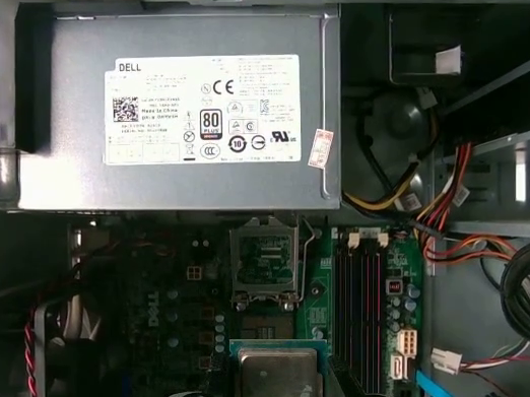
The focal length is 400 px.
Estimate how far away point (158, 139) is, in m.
0.159
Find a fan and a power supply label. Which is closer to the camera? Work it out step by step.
Fan: pixel (68, 347), depth ≈ 19.7 cm
Power supply label: pixel (200, 108), depth ≈ 15.9 cm
Compare the depths: 15.9 < 19.7
Answer: power supply label
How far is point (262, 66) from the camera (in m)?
0.159
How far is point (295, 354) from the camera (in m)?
0.152
